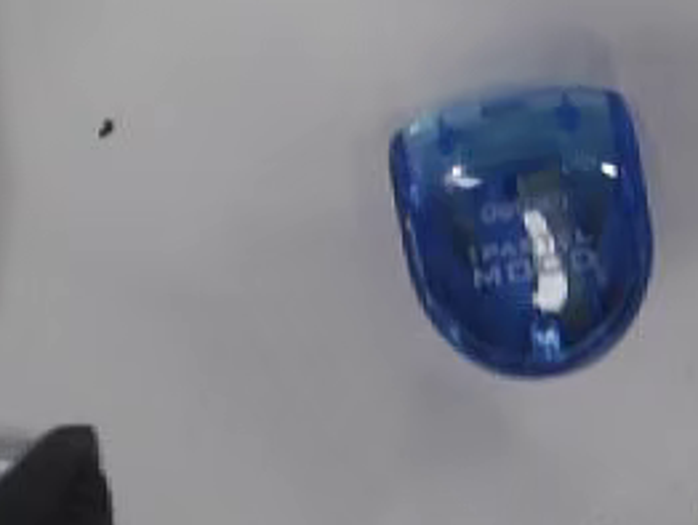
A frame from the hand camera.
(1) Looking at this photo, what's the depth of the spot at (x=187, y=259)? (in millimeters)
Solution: 212 millimetres
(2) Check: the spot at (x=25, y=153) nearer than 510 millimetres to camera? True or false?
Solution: true
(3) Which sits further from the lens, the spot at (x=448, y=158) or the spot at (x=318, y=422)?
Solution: the spot at (x=318, y=422)
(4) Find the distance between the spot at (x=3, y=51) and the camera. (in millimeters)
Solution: 207 millimetres
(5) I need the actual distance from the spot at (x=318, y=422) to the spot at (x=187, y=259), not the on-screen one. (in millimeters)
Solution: 34 millimetres
